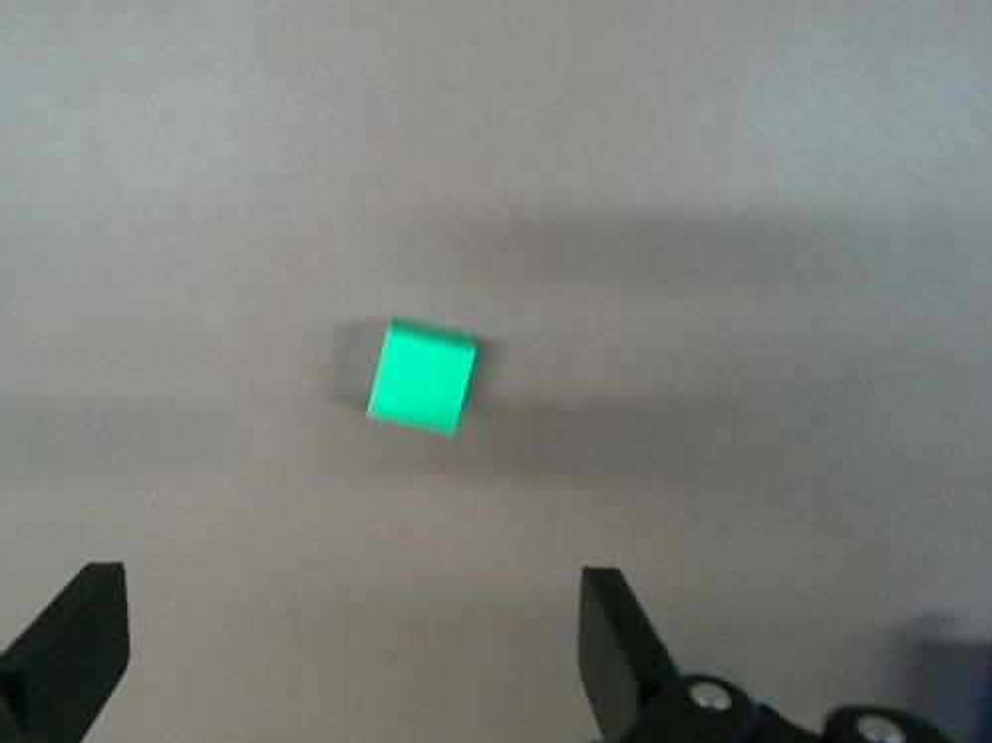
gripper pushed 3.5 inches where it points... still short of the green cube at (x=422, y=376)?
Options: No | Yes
Yes

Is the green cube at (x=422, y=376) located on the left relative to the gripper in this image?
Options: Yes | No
No

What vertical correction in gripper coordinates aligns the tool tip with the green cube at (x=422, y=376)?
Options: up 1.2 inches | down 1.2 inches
up 1.2 inches

